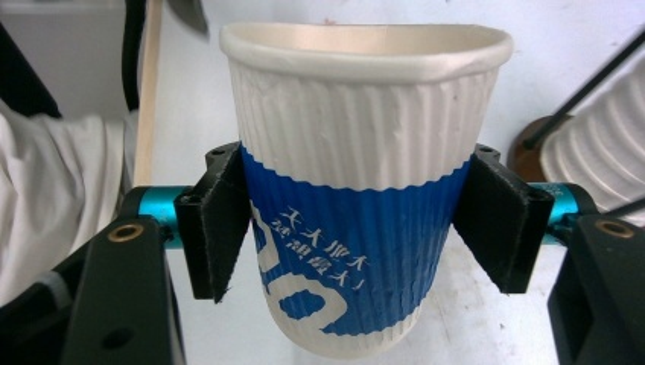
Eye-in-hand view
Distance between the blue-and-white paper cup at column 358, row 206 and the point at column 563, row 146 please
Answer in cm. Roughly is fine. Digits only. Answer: 20
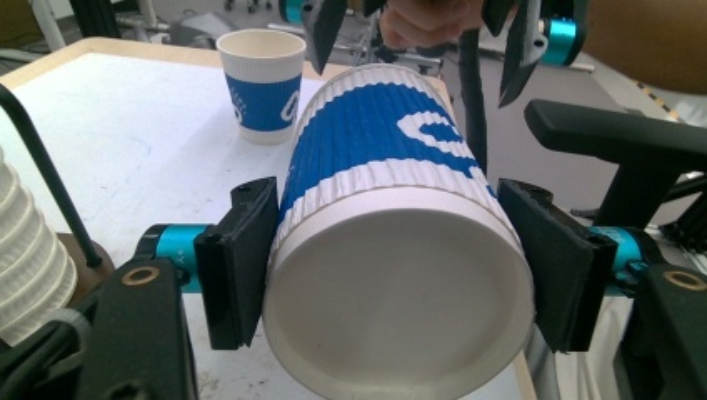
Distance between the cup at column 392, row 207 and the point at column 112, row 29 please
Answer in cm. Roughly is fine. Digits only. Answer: 144
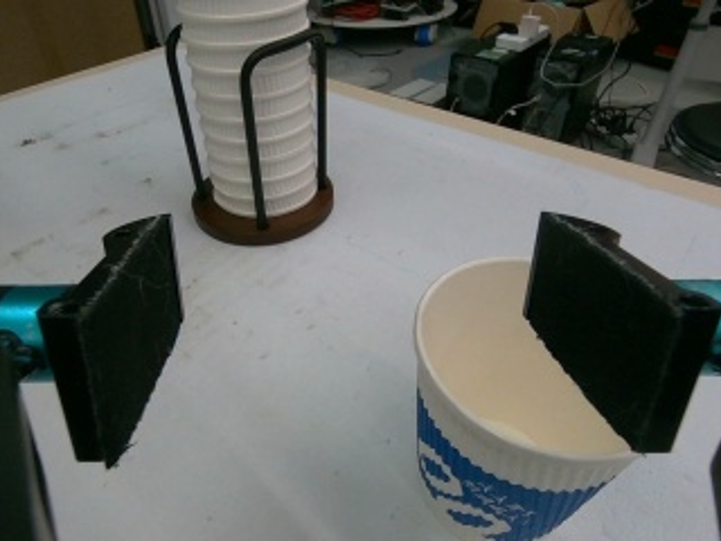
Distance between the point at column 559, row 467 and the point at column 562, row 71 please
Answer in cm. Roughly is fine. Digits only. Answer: 172
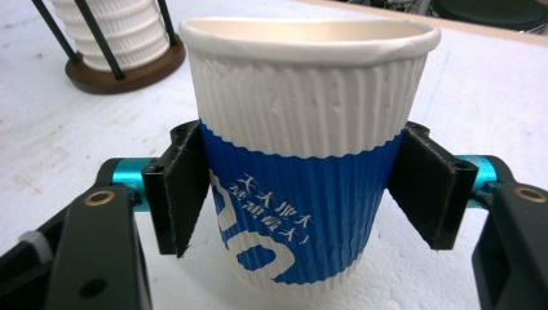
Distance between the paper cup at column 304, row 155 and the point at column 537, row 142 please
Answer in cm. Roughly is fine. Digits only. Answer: 19
